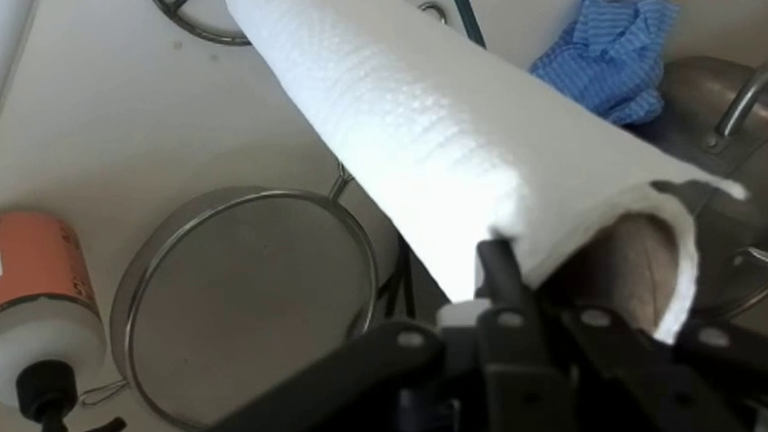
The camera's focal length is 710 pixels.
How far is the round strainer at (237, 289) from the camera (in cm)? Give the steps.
Real span ≈ 20.1 cm
Endpoints: (116, 364), (355, 218)
Span in pixels = √((355 - 116)² + (364 - 218)²) = 280 px
Distance from the camera = focal length × real span / span in pixels = 710 × 20.1 / 280 = 51.0 cm
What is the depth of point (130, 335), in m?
0.457
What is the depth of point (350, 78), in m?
0.213
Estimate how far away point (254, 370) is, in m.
0.579
